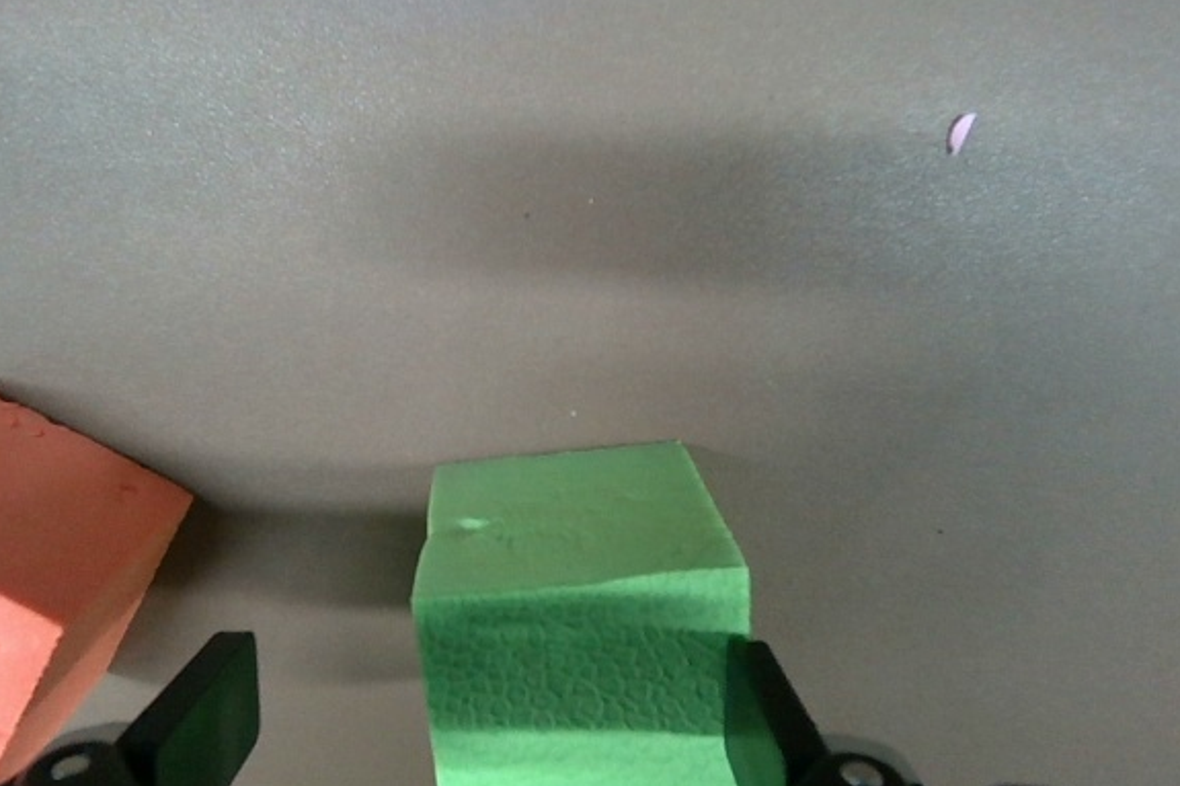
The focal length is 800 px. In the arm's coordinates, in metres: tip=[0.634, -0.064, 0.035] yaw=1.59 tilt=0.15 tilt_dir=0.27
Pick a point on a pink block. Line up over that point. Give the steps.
Pink block: at (27, 534)
Spot straight below the gripper: (492, 678)
Offset right in the picture ≈ -0.089 m
Offset up in the picture ≈ 0.035 m
Picture right, in the arm's axes = (cos(yaw), sin(yaw)) = (cos(1.59), sin(1.59)) = (-0.019, 1.000)
Picture up, in the arm's axes = (-sin(yaw), cos(yaw)) = (-1.000, -0.019)
Move = offset right * picture right + offset up * picture up = -0.089 * (-0.019, 1.000) + 0.035 * (-1.000, -0.019) = (-0.033, -0.090) m
New position = tip + move = (0.634, -0.064) + (-0.033, -0.090) = (0.601, -0.154) m
Distance to move = sqrt((-0.033)^2 + (-0.090)^2) = 0.096 m
Lined up before the move (within 0.02 m)? 0.096 >= 0.02, so no
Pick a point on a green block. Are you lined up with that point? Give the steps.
Green block: at (583, 585)
Spot straight below the gripper: (492, 678)
Offset right in the picture ≈ 0.018 m
Offset up in the picture ≈ 0.030 m
Picture right, in the arm's axes = (cos(yaw), sin(yaw)) = (cos(1.59), sin(1.59)) = (-0.019, 1.000)
Picture up, in the arm's axes = (-sin(yaw), cos(yaw)) = (-1.000, -0.019)
Move = offset right * picture right + offset up * picture up = 0.018 * (-0.019, 1.000) + 0.030 * (-1.000, -0.019) = (-0.030, 0.017) m
New position = tip + move = (0.634, -0.064) + (-0.030, 0.017) = (0.604, -0.047) m
Distance to move = sqrt((-0.030)^2 + 0.017^2) = 0.034 m
Lined up (within 0.02 m)? 0.034 >= 0.02, so no
